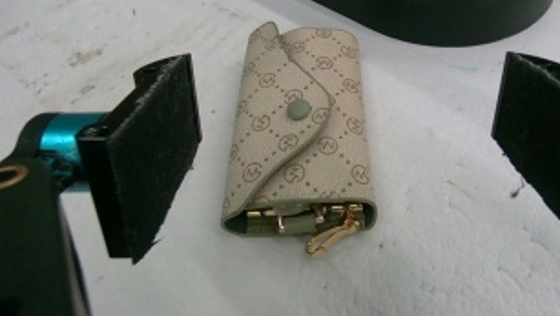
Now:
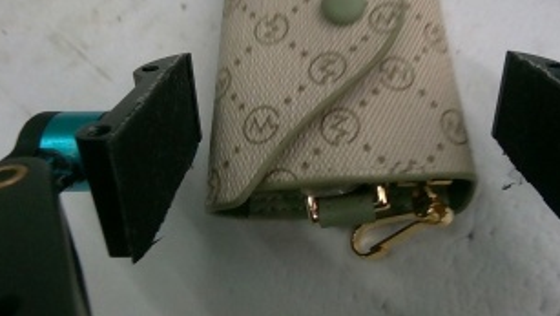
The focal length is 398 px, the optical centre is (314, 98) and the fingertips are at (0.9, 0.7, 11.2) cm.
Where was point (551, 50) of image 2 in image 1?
[439, 132]
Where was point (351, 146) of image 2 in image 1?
[299, 183]
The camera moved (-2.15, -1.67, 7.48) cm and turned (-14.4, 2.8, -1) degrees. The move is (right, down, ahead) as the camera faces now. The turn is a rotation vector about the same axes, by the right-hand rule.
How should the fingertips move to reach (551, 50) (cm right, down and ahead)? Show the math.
Match in image 1: (439, 132)
Lens distortion: small
With the camera's turn undone = (439, 132) rotated by (14.4, -2.8, 1) degrees = (419, 34)
Disparity in x = 419 - 551 = -132 px
Pixels from centre = 419 - 314 = 105 px
Depth = (focal length * move right - pixels from centre * move ahead) / disparity = (398 * (-2.15) - 105 * 7.48) / (-132) = (-855.7 - 785.4) / (-132) = -1641.1 / (-132) = 12.4 cm
Right of the camera = (x - centre x) * depth / focal length = (551 - 314) * 12.4 / 398 = 7.4 cm
Down from the camera = (y - centre y) * depth / focal length = (50 - 98) * 12.4 / 398 = -1.5 cm
From the fingertips = (right, down, depth) - fingertips = (7.4, -1.5, 12.4) - (0.9, 0.7, 11.2) = (6.5, -2.2, 1.2) cm
Would the fingertips close on that exact spot? no
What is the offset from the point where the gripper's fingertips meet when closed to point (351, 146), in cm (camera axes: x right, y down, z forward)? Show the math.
Match in image 1: (299, 183)
Lens distortion: small
With the camera's turn undone = (299, 183) rotated by (14.4, -2.8, 1) degrees = (279, 81)
Disparity in x = 279 - 351 = -72 px
Pixels from centre = 279 - 314 = -35 px
Depth = (focal length * move right - pixels from centre * move ahead) / disparity = (398 * (-2.15) - (-35) * 7.48) / (-72) = (-855.7 - (-261.8)) / (-72) = -593.9 / (-72) = 8.2 cm
Right of the camera = (x - centre x) * depth / focal length = (351 - 314) * 8.2 / 398 = 0.8 cm
Down from the camera = (y - centre y) * depth / focal length = (146 - 98) * 8.2 / 398 = 1.0 cm
From the fingertips = (right, down, depth) - fingertips = (0.8, 1.0, 8.2) - (0.9, 0.7, 11.2) = (-0.1, 0.3, -3.0) cm
Would the fingertips close on that exact spot? maybe
